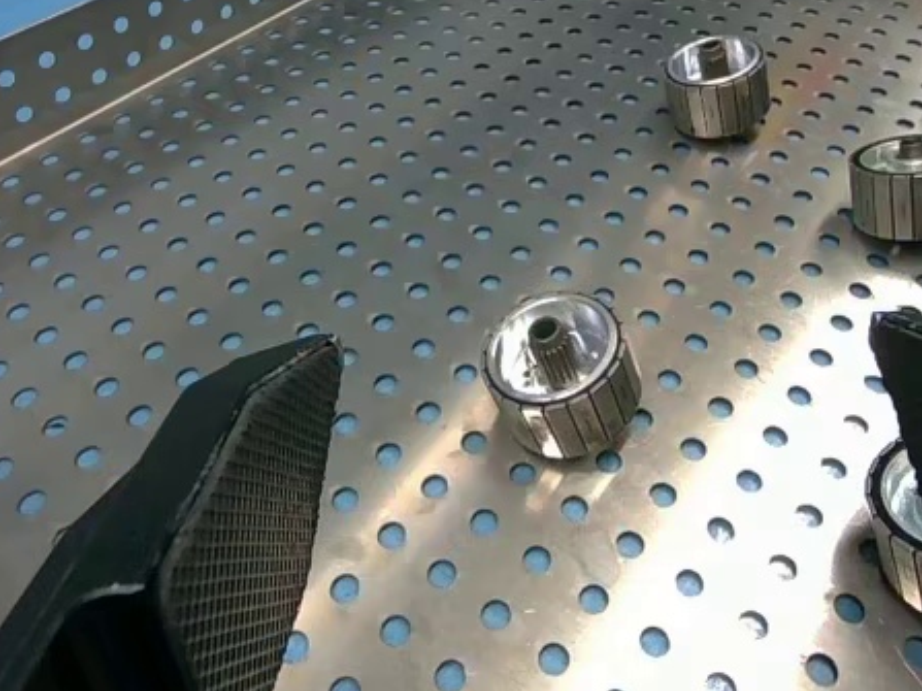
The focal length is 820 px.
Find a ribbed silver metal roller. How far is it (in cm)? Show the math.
Position in the image: (555, 362)
Edges: (530, 297), (593, 452)
Apparent size = sqrt((593 - 530)^2 + (452 - 297)^2) = 167 px
Actual size: about 4.4 cm
Distance = focal length * actual size / apparent size = 820 * 4.4 / 167 = 21.6 cm
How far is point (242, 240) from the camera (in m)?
0.28
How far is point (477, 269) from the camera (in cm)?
26.3
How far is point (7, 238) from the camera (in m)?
0.28
